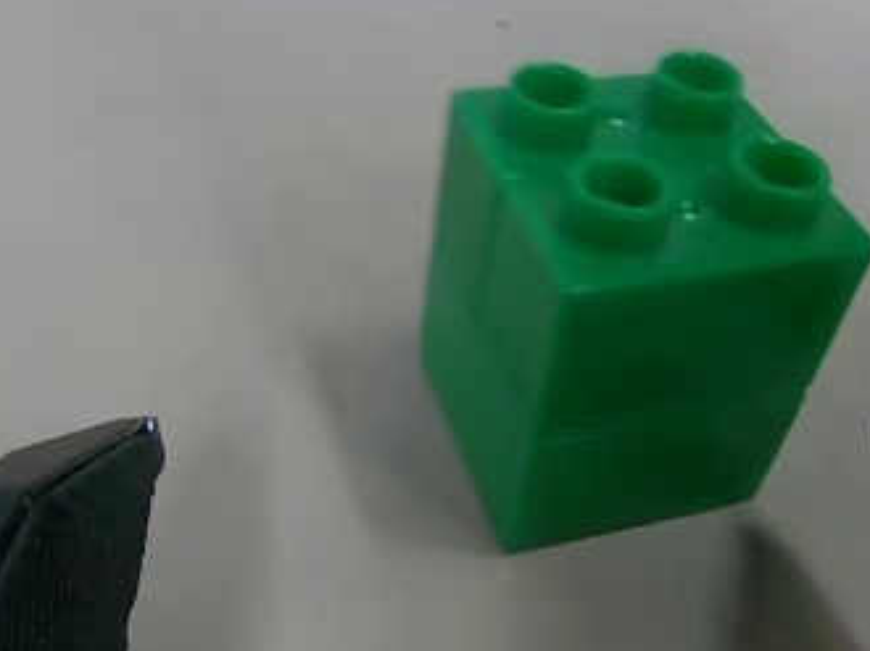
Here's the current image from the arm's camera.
Grasp planning: width of the green cube at pixel (636, 299)? Give it in inches. Number only.
2.0
For this image, determine the depth of the green cube at pixel (636, 299). Give it in inches. Number only.
3.6
